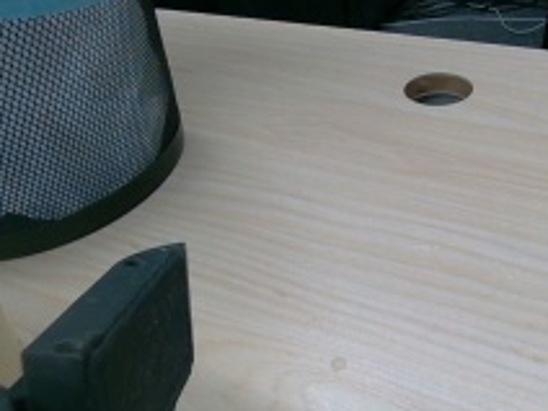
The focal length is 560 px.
How far off is point <241, 11> from point <438, 192>? In m, please. No need to be exact.
Answer: 1.62
What is the true 3D distance from point <81, 138> to point <283, 270>? In m, please. No need to be exact.
Answer: 0.13
Which is farther from the spot the photo was taken from, point <432, 210> or point <241, 11>?
Answer: point <241, 11>
Work out how far point <81, 138> is from the camera's viewpoint. In m, please. No need to be exact.
Answer: 0.32
From where this photo was taken, how far away is point <438, 192>? In m, please. No need to be exact.
Answer: 0.32
How far into the scene is point <283, 270>, counting from the camera? In m, please. No need to be exact.
Answer: 0.29
point <210, 311> further than 0.4 m from cam
Reply YES or NO.
Answer: NO
Give me the depth of point <257, 236>. In m, please. No need to be exact.
Answer: 0.31
